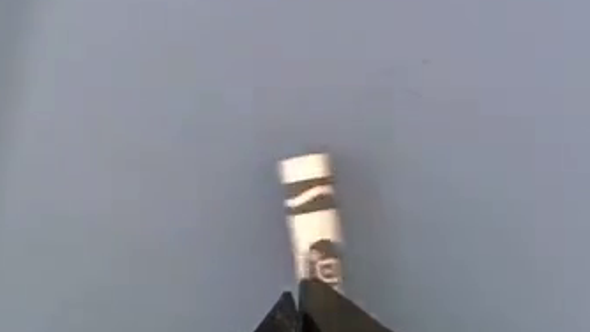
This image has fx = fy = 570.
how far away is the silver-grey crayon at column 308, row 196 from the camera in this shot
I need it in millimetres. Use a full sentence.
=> The depth of the silver-grey crayon at column 308, row 196 is 115mm.
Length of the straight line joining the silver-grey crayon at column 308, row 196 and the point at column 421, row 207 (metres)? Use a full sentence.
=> A string stretched from the silver-grey crayon at column 308, row 196 to the point at column 421, row 207 would measure 0.02m.
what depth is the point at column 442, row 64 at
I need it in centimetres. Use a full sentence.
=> The camera sees the point at column 442, row 64 at a depth of 12cm.
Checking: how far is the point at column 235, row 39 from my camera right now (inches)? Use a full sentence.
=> In camera coordinates, the point at column 235, row 39 has a depth of 5in.
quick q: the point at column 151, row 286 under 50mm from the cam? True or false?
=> False.
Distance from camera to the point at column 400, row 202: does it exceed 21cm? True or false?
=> False.
